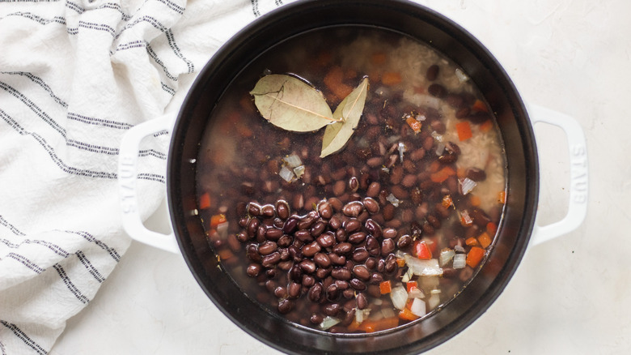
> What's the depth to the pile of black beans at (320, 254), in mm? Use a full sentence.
In camera coordinates, the pile of black beans at (320, 254) has a depth of 561 millimeters.
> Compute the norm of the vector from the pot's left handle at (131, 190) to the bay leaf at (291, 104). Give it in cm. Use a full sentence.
The 3D distance between the pot's left handle at (131, 190) and the bay leaf at (291, 104) comes to 13 centimeters.
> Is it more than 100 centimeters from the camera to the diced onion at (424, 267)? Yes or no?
no
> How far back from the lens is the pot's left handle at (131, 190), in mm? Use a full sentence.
From where the picture was taken, the pot's left handle at (131, 190) is about 507 millimeters away.
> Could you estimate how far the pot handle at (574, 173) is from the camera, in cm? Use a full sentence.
The pot handle at (574, 173) has a depth from the camera of 51 centimeters.
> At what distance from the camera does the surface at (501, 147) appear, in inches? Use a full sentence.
The depth of the surface at (501, 147) is 22 inches.
